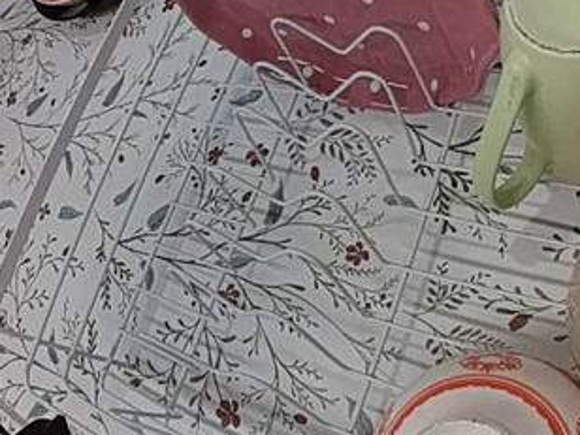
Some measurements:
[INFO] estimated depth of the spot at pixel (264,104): 44.0 cm
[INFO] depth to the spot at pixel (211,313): 40.3 cm
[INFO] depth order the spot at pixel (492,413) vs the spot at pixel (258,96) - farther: the spot at pixel (258,96)
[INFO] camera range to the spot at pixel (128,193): 47.6 cm
